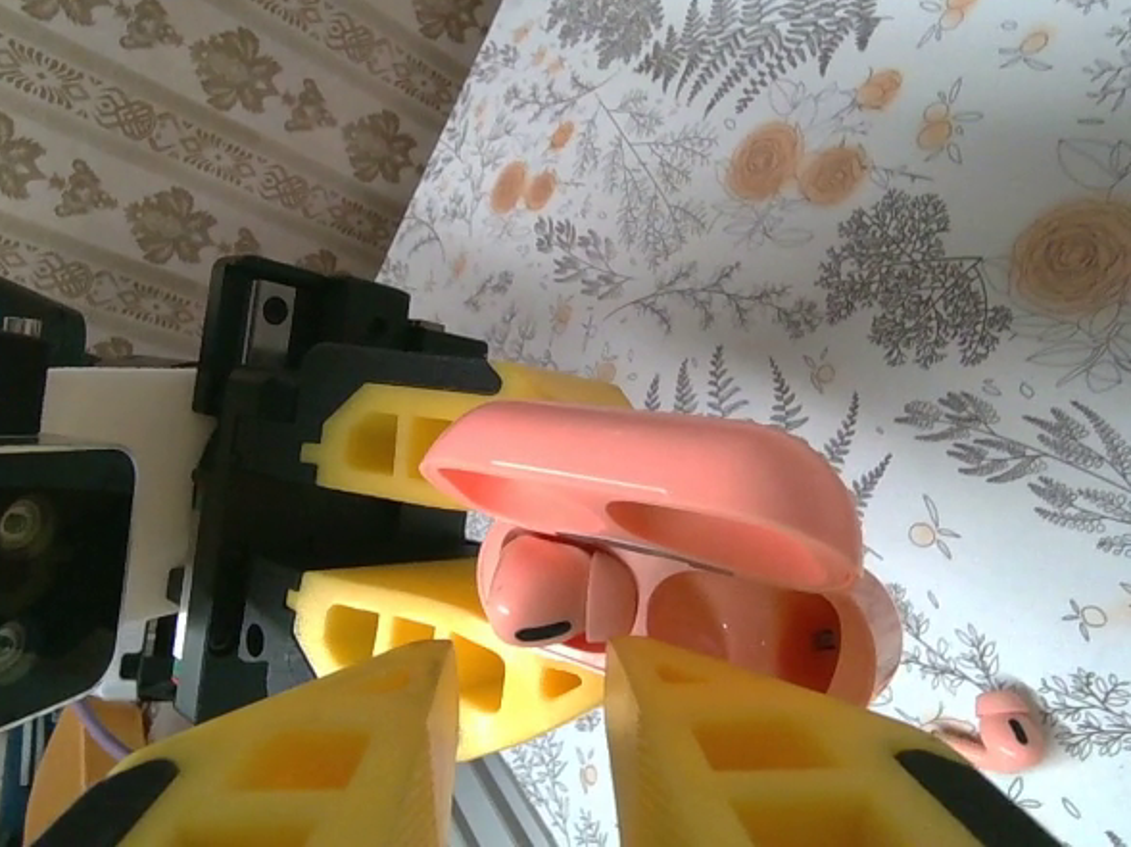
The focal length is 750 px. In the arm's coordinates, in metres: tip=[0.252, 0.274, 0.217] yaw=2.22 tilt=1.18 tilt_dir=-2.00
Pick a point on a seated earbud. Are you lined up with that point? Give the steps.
Seated earbud: at (548, 598)
Where the gripper would land if it went straight down: (1068, 732)
Error right in the picture: about -0.003 m
Error up in the picture: about 0.011 m
Picture right, in the arm's axes = (cos(yaw), sin(yaw)) = (cos(2.22), sin(2.22)) = (-0.605, 0.797)
Picture up, in the arm's axes = (-sin(yaw), cos(yaw)) = (-0.797, -0.605)
Move = error right * picture right + error up * picture up = -0.003 * (-0.605, 0.797) + 0.011 * (-0.797, -0.605) = (-0.007, -0.009) m
New position = tip + move = (0.252, 0.274) + (-0.007, -0.009) = (0.245, 0.265) m
Length of the move = sqrt((-0.007)^2 + (-0.009)^2) = 0.011 m
Lined up (within 0.02 m)? 0.011 < 0.02, so yes
